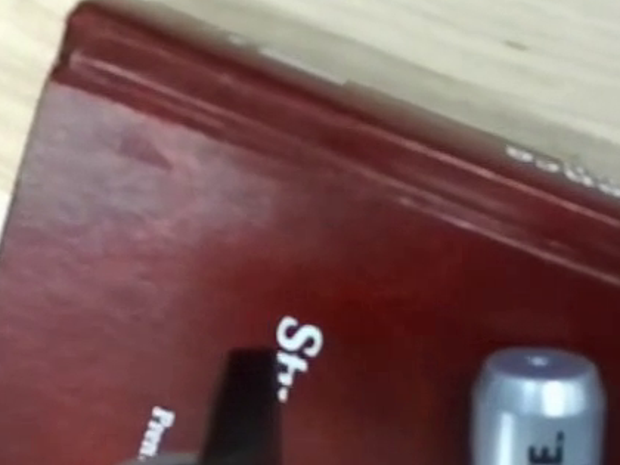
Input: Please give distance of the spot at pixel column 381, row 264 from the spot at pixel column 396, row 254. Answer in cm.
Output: 0.3 cm
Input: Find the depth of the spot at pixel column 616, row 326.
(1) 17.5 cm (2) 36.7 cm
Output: 1
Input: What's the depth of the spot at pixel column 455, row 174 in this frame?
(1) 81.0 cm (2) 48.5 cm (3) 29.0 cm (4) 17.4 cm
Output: 4
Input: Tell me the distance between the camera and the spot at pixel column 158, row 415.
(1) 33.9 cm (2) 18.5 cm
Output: 2
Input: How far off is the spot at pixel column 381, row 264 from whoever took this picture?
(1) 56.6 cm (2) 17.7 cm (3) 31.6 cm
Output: 2
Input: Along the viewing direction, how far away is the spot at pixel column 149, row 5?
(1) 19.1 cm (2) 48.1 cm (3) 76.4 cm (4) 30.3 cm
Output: 1
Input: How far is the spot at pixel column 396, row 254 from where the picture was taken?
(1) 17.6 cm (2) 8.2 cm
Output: 1
